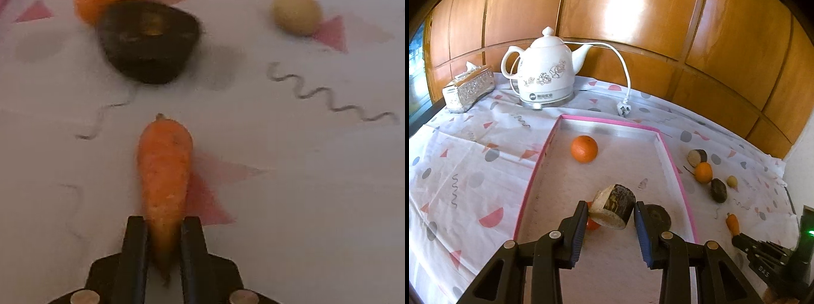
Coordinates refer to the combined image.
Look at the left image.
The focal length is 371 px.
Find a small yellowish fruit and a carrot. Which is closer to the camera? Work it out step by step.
Small yellowish fruit: at (297, 10), depth ≈ 18.0 cm
Carrot: at (165, 166), depth ≈ 13.0 cm
Depths: 13.0 < 18.0
Closer to the camera: carrot
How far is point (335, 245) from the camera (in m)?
0.12
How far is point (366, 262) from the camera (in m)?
0.11
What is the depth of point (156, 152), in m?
0.13
